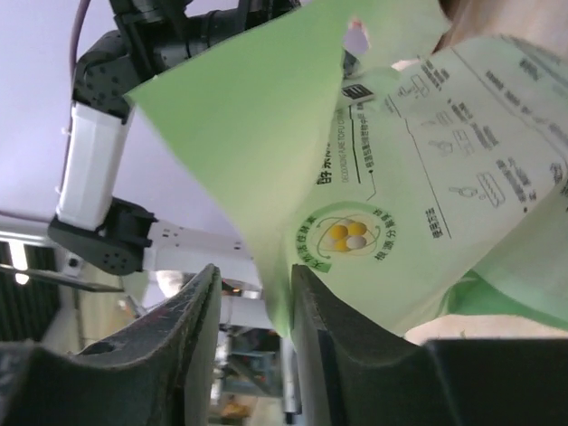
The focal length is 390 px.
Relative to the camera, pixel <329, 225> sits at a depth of 17.1 cm.
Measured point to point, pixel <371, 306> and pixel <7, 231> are 95.2 cm apart.
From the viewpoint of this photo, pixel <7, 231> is 84.9 cm away.
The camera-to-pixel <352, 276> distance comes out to 16.6 cm.
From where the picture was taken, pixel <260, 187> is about 13.6 cm away.
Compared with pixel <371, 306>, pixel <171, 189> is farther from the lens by 72.2 cm.
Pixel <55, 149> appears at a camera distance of 79.7 cm.
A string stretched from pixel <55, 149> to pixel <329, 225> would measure 81.1 cm.
